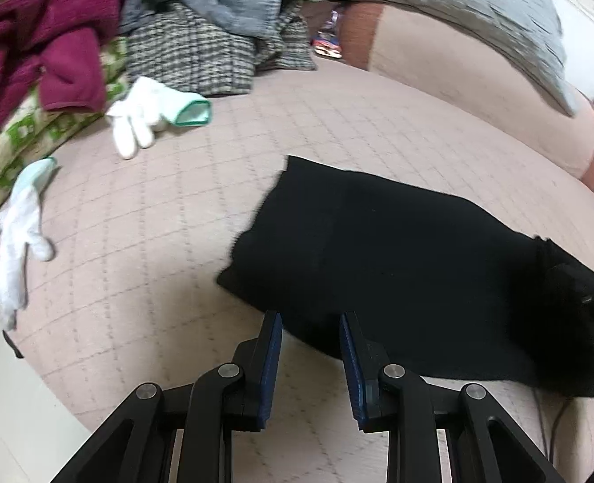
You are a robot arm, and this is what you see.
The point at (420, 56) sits 45.6 cm from the camera.
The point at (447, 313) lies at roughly 14.6 cm from the camera.
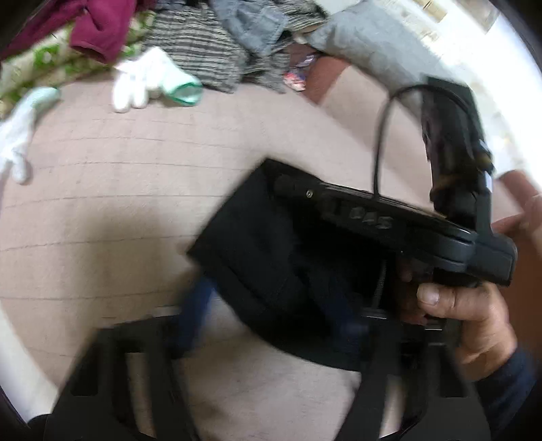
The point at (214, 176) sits 18.0 cm from the camera.
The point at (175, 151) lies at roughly 17.4 cm from the camera.
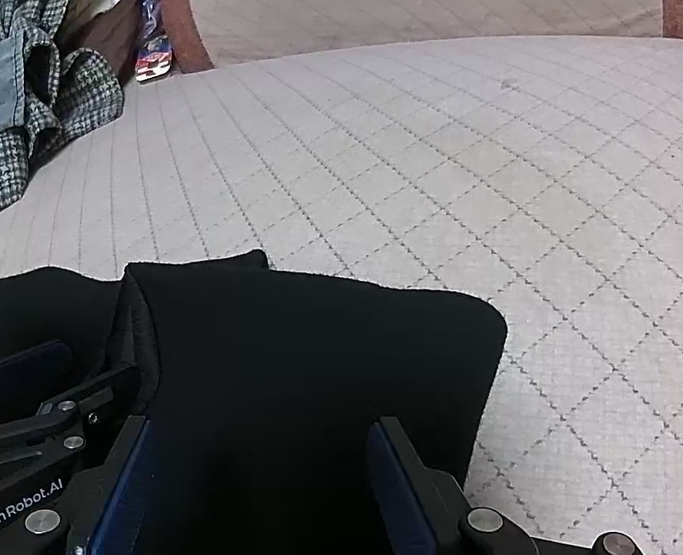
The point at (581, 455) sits 15.5 cm from the camera.
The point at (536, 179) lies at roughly 27.0 cm from the camera.
